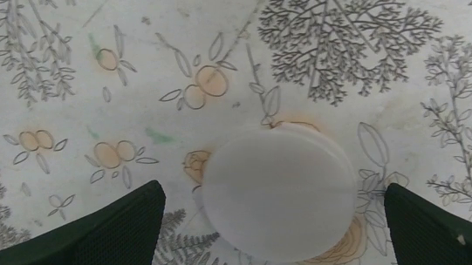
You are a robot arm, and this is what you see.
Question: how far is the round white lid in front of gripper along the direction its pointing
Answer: 0.006 meters.

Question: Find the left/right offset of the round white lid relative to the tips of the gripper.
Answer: 0.002 meters to the right.

